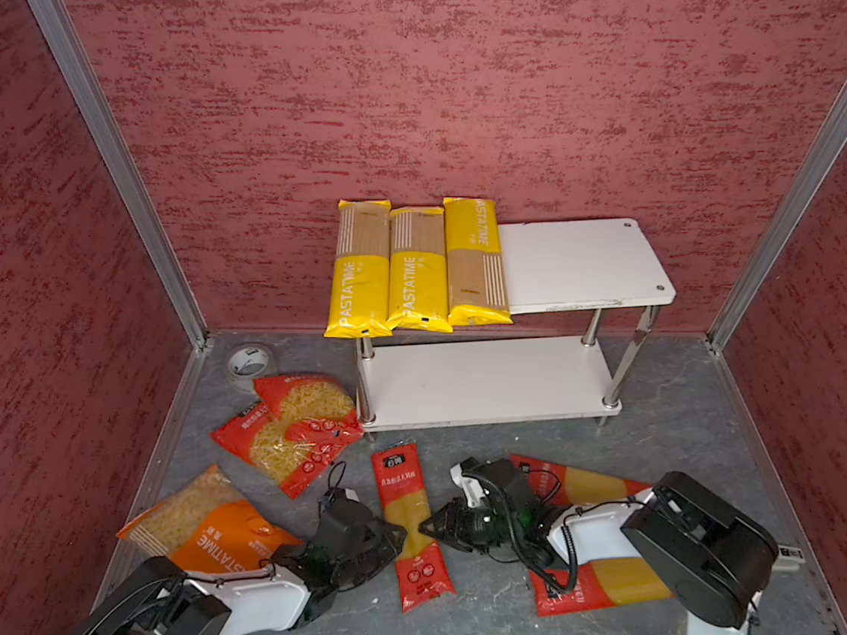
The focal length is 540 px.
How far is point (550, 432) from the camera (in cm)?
107.0
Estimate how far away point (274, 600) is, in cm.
58.6
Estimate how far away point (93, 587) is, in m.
0.910
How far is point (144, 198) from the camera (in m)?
0.991
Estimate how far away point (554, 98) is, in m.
0.857
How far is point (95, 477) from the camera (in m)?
0.898
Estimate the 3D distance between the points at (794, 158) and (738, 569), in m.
0.805
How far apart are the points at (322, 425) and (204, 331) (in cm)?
48.6
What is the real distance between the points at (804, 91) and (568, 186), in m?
0.381
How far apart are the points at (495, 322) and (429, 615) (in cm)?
46.8
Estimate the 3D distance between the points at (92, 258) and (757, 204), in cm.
118.2
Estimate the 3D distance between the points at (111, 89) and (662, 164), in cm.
91.9
